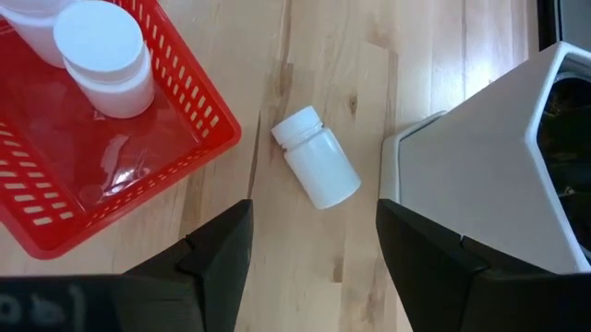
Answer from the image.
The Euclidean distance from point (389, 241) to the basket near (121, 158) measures 17.8cm.
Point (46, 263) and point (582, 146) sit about 31.3cm from each other.
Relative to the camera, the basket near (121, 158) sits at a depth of 19.7cm.
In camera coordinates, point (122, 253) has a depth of 19.0cm.
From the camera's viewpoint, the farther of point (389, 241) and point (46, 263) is point (46, 263).
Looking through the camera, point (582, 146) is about 16.5cm away.
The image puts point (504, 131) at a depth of 15.5cm.
